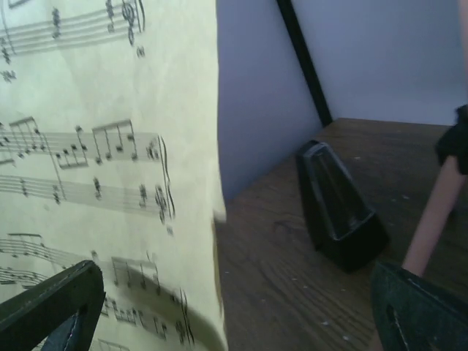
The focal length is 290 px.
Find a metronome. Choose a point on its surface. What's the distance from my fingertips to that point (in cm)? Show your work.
Where the fingertips would meet: at (237, 278), depth ≈ 9.5 cm
Metronome: at (346, 232), depth ≈ 42.4 cm
Forward = object depth - fingertip depth = 42.4 - 9.5 = 32.9 cm
Right of the fingertips ≈ 16.9 cm
Down from the fingertips ≈ 5.0 cm
Distance = √(forward² + right² + down²) = √(32.9² + 16.9² + 5.0²) = 37.3 cm
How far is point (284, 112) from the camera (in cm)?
89.6
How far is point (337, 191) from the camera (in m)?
0.416
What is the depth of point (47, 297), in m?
0.068
